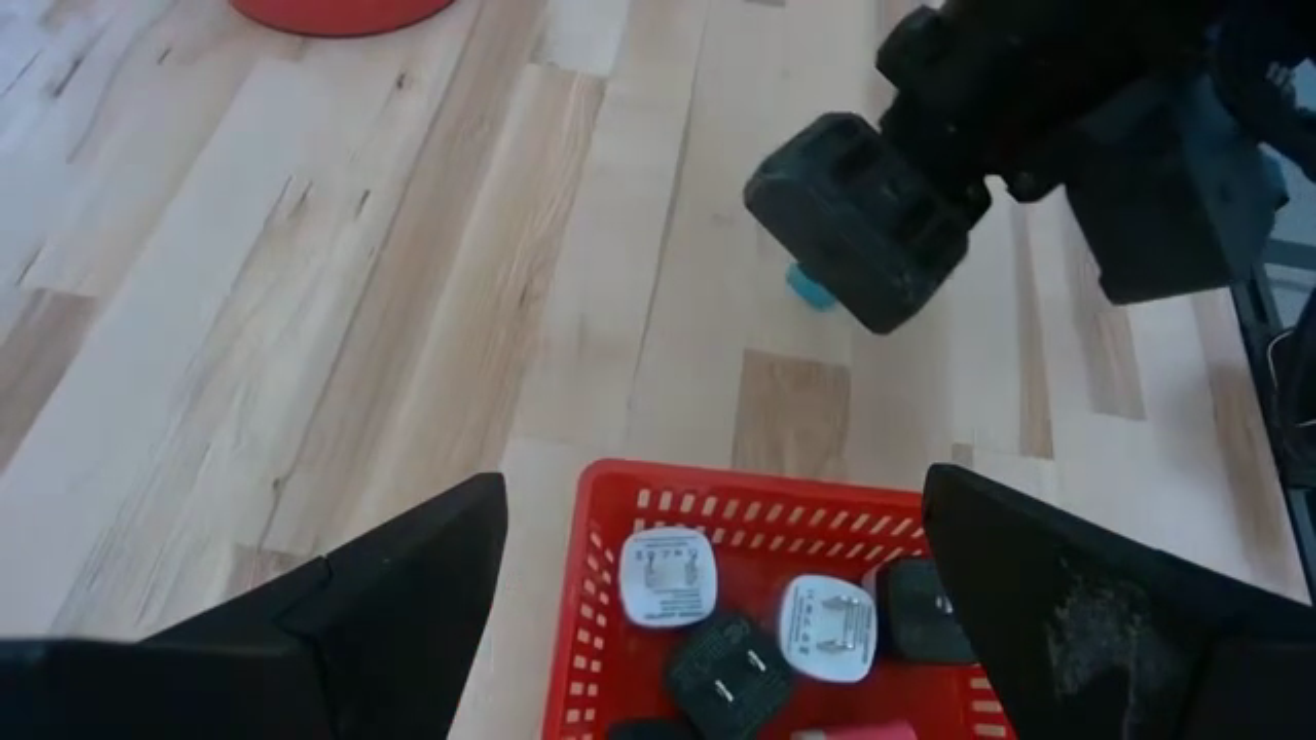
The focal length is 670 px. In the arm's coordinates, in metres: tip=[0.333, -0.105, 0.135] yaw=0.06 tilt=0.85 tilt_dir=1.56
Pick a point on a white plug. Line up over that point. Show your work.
White plug: at (669, 568)
Going straight down, the gripper lands at: (669, 606)
Gap right in the image ≈ 0.000 m
Gap up in the image ≈ 0.012 m
Image right, in the arm's axes = (cos(yaw), sin(yaw)) = (cos(0.06), sin(0.06)) = (0.998, 0.060)
Image up, in the arm's axes = (-sin(yaw), cos(yaw)) = (-0.060, 0.998)
Move = gap right · image right + gap up · image up = 0.000 · (0.998, 0.060) + 0.012 · (-0.060, 0.998) = (-0.001, 0.012) m
Target = tip + move = (0.333, -0.105) + (-0.001, 0.012) = (0.332, -0.093) m
Length of the move = √((-0.001)² + 0.012²) = 0.012 m
Lined up to begin with (within 0.02 m)? 0.012 < 0.02, so yes
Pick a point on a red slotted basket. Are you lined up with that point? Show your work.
Red slotted basket: at (788, 527)
Going straight down, the gripper lands at: (669, 606)
Gap right in the image ≈ 0.040 m
Gap up in the image ≈ 0.026 m
Image right, in the arm's axes = (cos(yaw), sin(yaw)) = (cos(0.06), sin(0.06)) = (0.998, 0.060)
Image up, in the arm's axes = (-sin(yaw), cos(yaw)) = (-0.060, 0.998)
Move = gap right · image right + gap up · image up = 0.040 · (0.998, 0.060) + 0.026 · (-0.060, 0.998) = (0.038, 0.028) m
Target = tip + move = (0.333, -0.105) + (0.038, 0.028) = (0.371, -0.077) m
Length of the move = √(0.038² + 0.028²) = 0.047 m
Lined up (within 0.02 m)? 0.047 ≥ 0.02, so no
